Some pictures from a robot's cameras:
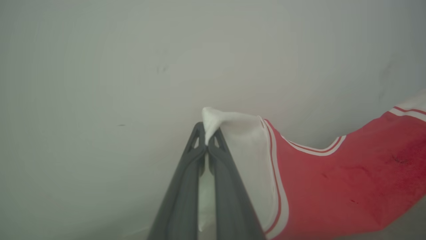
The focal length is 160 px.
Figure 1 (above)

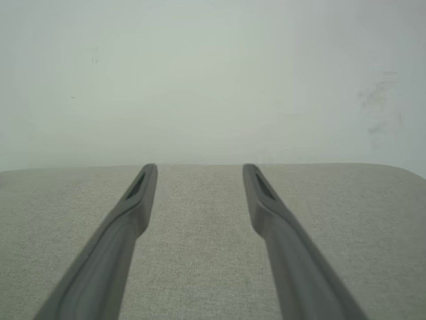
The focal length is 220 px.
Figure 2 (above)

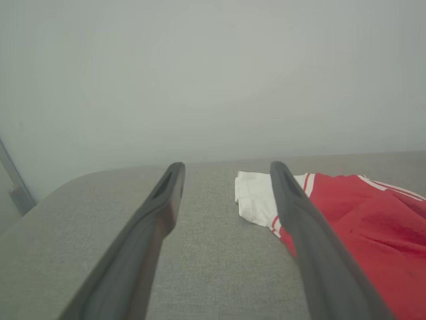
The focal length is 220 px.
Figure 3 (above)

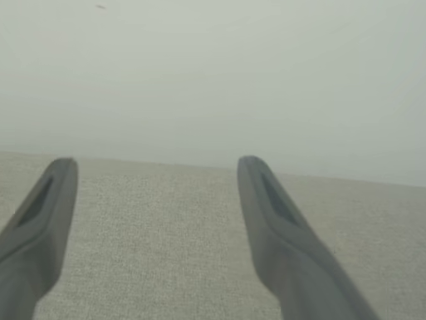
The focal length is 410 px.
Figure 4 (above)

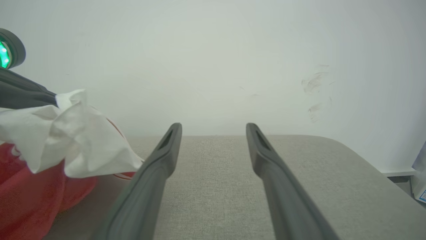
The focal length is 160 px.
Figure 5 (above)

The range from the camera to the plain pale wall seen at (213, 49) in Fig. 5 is 49.8 centimeters.
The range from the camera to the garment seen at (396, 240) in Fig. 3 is 19.3 centimeters.
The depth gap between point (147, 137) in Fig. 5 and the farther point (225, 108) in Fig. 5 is 13.3 centimeters.
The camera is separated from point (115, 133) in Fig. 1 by 33.8 centimeters.
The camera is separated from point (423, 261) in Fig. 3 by 17.5 centimeters.
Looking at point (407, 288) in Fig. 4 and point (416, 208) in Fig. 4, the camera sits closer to point (407, 288) in Fig. 4.
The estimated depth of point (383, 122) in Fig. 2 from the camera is 57.8 centimeters.
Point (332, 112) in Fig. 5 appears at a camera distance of 56.4 centimeters.
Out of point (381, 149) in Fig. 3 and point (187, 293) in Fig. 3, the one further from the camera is point (381, 149) in Fig. 3.
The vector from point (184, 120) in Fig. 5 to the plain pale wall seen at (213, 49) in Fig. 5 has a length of 25.7 centimeters.
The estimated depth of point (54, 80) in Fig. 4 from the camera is 59.8 centimeters.
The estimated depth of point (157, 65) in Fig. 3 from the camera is 54.9 centimeters.
